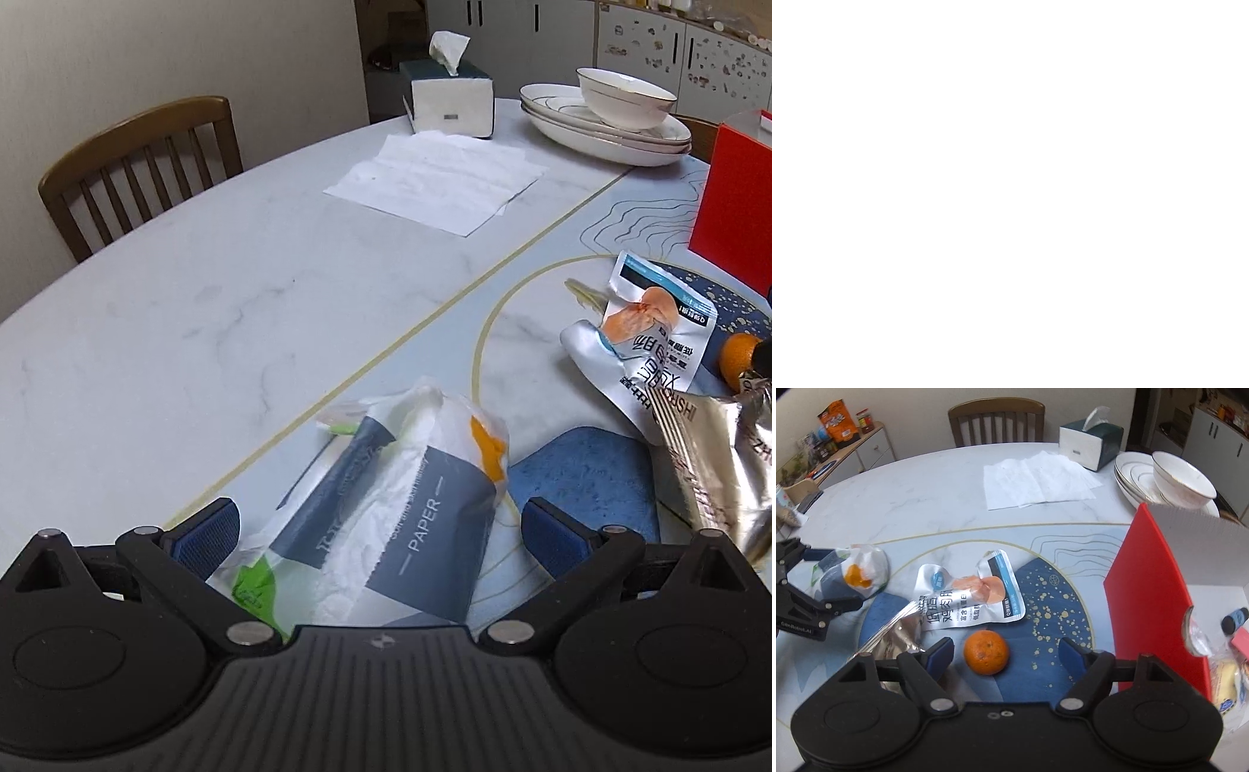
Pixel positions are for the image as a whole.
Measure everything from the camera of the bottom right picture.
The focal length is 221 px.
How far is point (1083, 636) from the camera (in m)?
0.194
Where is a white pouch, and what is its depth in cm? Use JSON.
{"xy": [971, 594], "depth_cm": 20.6}
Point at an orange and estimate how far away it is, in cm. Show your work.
Location: (986, 652)
Edge pixels: (963, 652), (1010, 652)
Span in pixels = 1010 - 963 = 47 px
Physical span ≈ 3.7 cm
Distance from the camera = focal length × physical span / span in pixels = 221 × 3.7 / 47 = 17.4 cm
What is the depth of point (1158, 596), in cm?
11.7
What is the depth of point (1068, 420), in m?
0.833
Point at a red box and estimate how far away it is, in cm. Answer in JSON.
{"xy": [1149, 594], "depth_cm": 12.8}
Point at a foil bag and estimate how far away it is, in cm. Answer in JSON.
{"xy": [893, 635], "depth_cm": 15.6}
